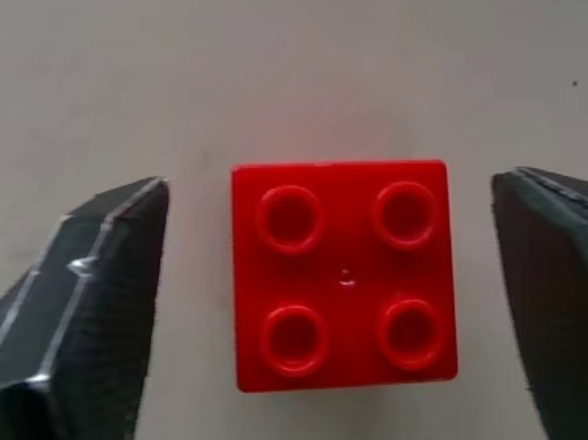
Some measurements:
Query: Estimate the small red studded plastic block at 343,266's real width, not how big it looks in the image.
Result: 3.4 centimetres
Query: depth from camera for the small red studded plastic block at 343,266
Result: 9.6 centimetres
